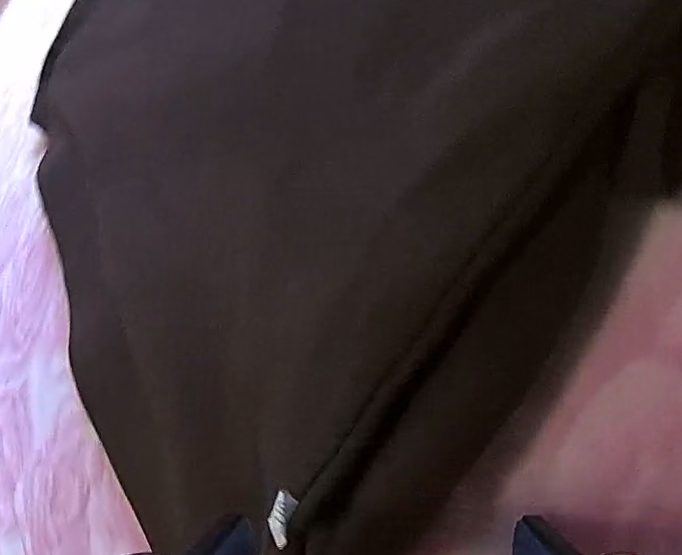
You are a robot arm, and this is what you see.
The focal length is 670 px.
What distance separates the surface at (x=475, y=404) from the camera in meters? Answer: 0.171
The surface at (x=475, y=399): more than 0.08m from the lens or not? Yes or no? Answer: yes
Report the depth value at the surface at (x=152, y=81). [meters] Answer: 0.336
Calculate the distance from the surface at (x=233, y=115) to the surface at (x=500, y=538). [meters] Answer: 0.196
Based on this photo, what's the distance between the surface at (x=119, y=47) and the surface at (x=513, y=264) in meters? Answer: 0.324
